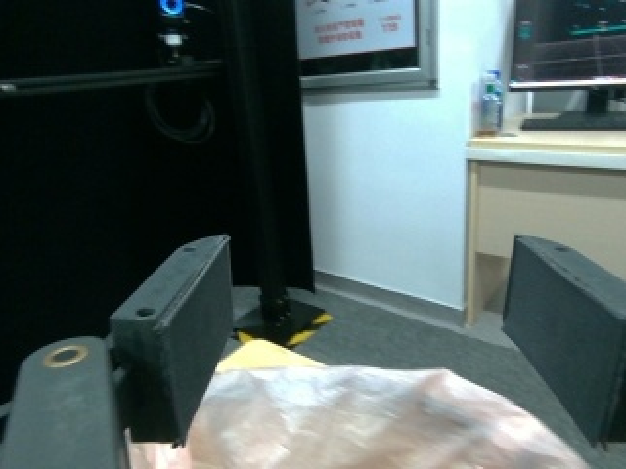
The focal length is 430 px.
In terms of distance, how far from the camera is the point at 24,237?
1222 mm

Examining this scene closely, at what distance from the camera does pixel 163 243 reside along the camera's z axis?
1.587 meters

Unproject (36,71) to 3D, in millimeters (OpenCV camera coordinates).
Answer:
(-717, -425, 1131)

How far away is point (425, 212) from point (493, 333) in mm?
539

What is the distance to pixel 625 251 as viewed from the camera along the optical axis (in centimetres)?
123.6

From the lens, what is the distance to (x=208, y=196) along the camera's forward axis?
5.505ft

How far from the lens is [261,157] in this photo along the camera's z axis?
1596mm

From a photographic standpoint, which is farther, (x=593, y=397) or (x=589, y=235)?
(x=589, y=235)

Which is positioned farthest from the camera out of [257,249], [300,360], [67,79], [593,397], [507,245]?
[257,249]

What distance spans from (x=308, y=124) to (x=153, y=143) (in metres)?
0.634

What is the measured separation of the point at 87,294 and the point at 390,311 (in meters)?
1.155

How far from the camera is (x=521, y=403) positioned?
1.267 m

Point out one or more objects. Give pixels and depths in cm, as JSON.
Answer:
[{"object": "bag", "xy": [380, 419], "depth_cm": 19.8}, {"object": "monitor", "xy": [613, 45], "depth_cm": 138.1}]

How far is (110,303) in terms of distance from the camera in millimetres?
1484

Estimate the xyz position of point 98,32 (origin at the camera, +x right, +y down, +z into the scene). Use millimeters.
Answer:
(-612, -581, 1240)

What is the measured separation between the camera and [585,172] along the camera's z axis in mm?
1225

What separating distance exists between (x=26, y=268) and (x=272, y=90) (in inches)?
38.04

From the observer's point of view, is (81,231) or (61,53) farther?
(81,231)
